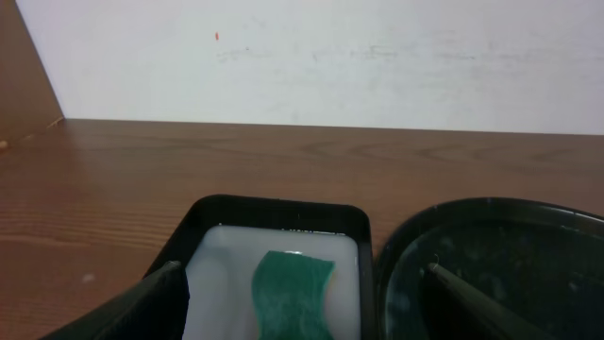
Is the green sponge left or right of the gripper, and by how much?
left by 0.9 centimetres

how far do I still have to push forward to be even with the green sponge
about 12.0 centimetres

